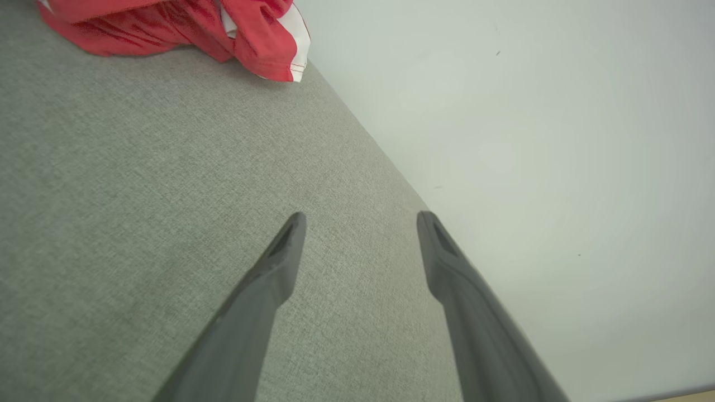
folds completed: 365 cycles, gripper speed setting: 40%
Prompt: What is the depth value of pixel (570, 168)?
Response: 60.5 cm.

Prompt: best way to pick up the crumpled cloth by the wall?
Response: pinch a loose fold, lift gently

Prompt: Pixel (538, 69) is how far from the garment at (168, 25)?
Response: 61.0 cm.

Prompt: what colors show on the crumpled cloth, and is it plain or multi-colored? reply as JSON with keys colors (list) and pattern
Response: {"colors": ["red", "white"], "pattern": "multi-colored"}

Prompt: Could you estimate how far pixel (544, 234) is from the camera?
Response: 70.4 cm.

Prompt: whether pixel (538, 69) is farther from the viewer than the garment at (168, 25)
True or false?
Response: True.

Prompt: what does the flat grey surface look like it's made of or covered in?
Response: woven fabric

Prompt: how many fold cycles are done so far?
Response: 365 fold cycles have been completed.

